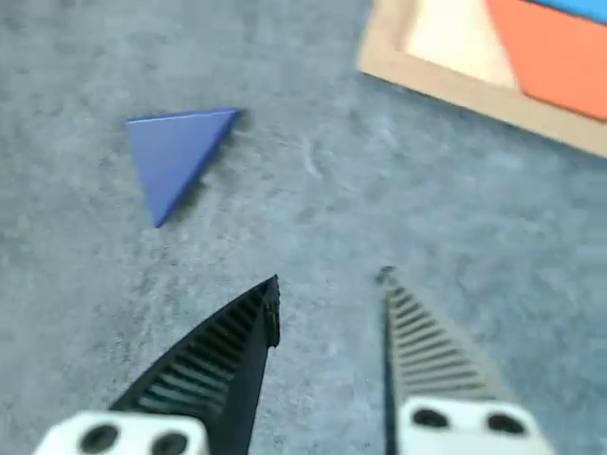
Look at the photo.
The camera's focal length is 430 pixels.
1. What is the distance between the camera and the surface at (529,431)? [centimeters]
7.0 cm.
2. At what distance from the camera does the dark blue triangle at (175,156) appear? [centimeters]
17.4 cm.
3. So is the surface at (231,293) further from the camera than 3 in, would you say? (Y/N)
Y.
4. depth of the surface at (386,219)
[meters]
0.175 m.
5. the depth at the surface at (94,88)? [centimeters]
17.4 cm.
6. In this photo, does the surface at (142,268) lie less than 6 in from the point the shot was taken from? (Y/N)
N.
